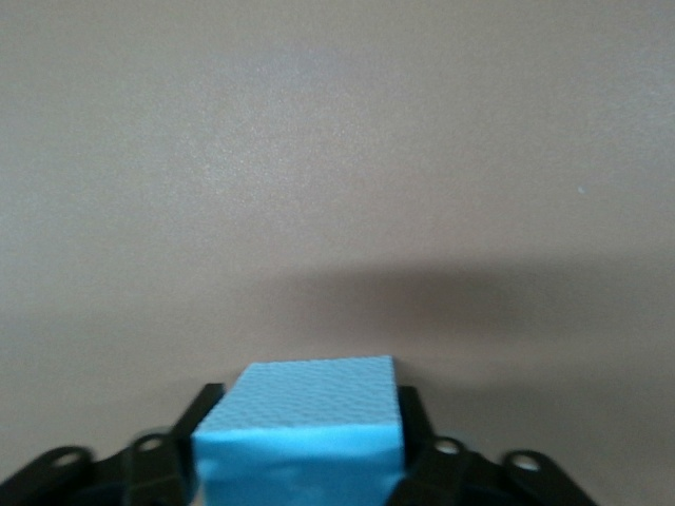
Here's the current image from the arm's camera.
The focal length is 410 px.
Measured from the camera, is the blue block @ (x=307, y=423) farther than the spot at pixel (x=78, y=410)?
no
The spot at pixel (x=29, y=187) is how far from the camera? Use a full sentence.
The distance between the camera and the spot at pixel (x=29, y=187) comes out to 172 mm.
Which is the closer of the two, the spot at pixel (x=179, y=275) or the spot at pixel (x=365, y=443)? Answer in a sentence.
In the depth comparison of the spot at pixel (x=179, y=275) and the spot at pixel (x=365, y=443), the closer one is the spot at pixel (x=365, y=443).
What distance separates the spot at pixel (x=445, y=195) from the camera? Answer in a sentence.
The spot at pixel (x=445, y=195) has a depth from the camera of 160 mm.
How far back from the lens is the spot at pixel (x=622, y=205)? Answer in a sentence.
The distance from the camera to the spot at pixel (x=622, y=205) is 155 mm.
